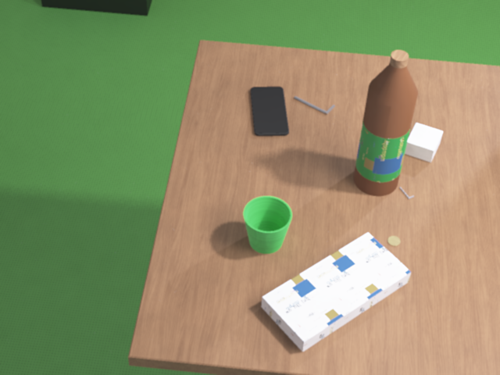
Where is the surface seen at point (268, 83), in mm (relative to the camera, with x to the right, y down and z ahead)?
(40, -227, 1945)

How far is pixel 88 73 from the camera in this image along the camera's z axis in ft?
11.031

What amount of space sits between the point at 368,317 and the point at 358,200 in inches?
10.67

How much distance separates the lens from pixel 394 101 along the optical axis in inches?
61.19

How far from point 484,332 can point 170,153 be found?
1.745 metres

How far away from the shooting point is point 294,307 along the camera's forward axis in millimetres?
1507

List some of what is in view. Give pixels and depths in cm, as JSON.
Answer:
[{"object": "box", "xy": [335, 291], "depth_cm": 153.3}, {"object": "block", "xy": [423, 142], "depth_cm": 178.2}]

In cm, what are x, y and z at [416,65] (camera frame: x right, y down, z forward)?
(37.2, -27.4, 200.2)

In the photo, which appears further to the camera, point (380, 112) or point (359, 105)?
point (359, 105)

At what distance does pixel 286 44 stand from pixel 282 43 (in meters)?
0.016

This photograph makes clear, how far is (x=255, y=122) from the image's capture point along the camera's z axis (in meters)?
1.848

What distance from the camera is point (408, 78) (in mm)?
1551

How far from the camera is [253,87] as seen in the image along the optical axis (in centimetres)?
192.2

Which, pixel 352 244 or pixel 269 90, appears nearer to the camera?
pixel 352 244

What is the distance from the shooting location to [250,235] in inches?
62.84

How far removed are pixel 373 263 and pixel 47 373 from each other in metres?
1.263

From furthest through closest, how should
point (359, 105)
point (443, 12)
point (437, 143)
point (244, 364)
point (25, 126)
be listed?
1. point (443, 12)
2. point (25, 126)
3. point (359, 105)
4. point (437, 143)
5. point (244, 364)

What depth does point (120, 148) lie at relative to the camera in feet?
10.161
